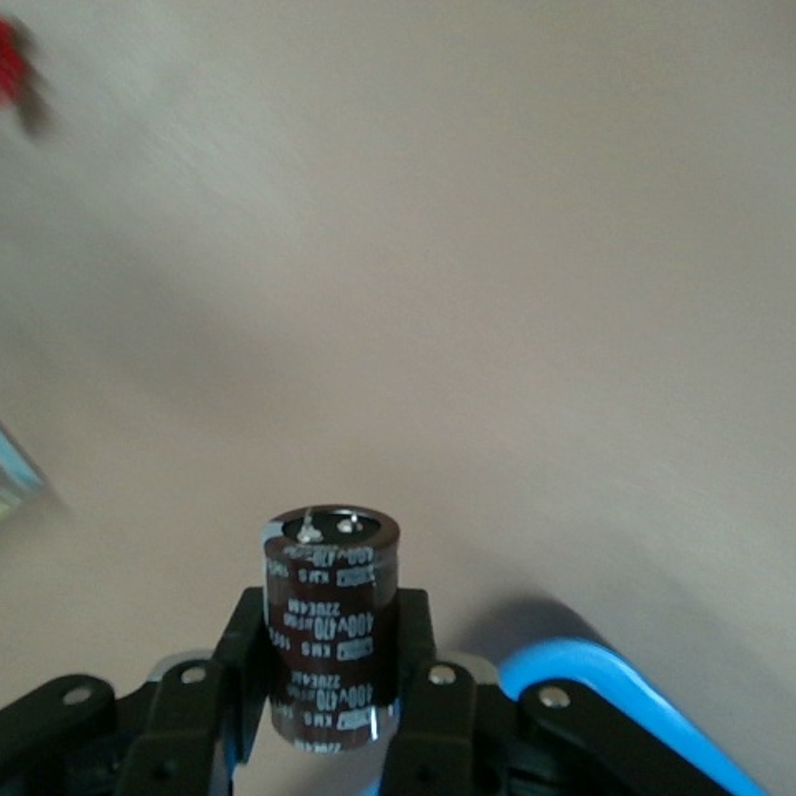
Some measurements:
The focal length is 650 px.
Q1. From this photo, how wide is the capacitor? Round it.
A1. about 3 centimeters

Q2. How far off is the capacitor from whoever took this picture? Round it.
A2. about 13 centimeters

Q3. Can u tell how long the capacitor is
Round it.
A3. about 5 centimeters

